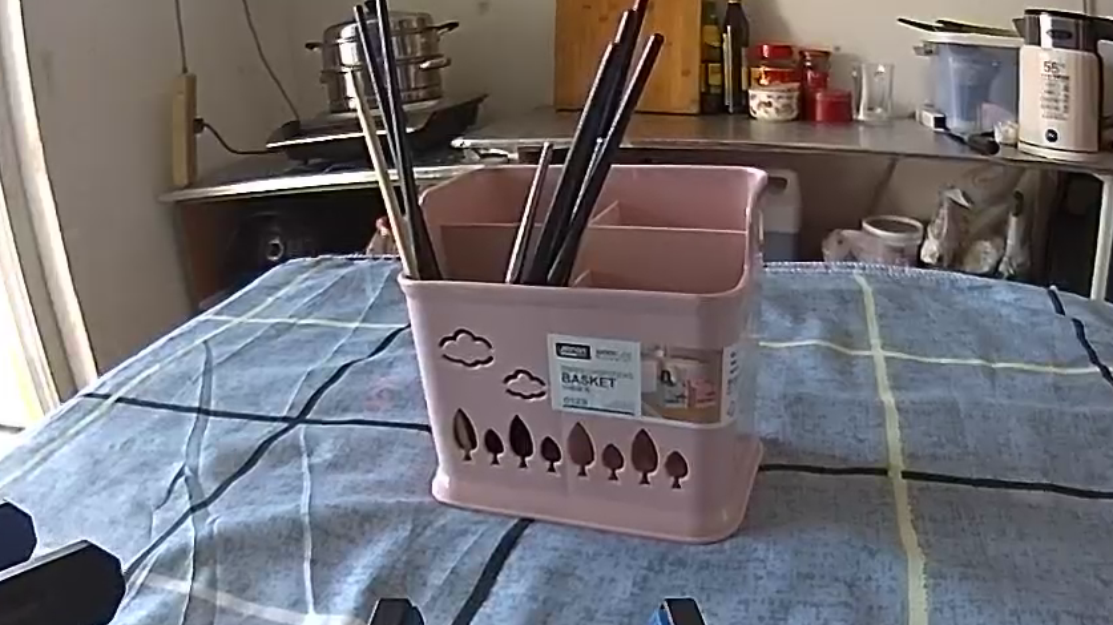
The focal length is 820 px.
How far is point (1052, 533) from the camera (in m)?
0.301
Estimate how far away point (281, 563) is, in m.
0.342
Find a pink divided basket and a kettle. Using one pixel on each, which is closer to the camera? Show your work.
Pink divided basket: pixel (604, 399), depth ≈ 32.8 cm
Kettle: pixel (1063, 45), depth ≈ 94.9 cm
Depths: 32.8 < 94.9
Answer: pink divided basket
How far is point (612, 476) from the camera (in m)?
0.346
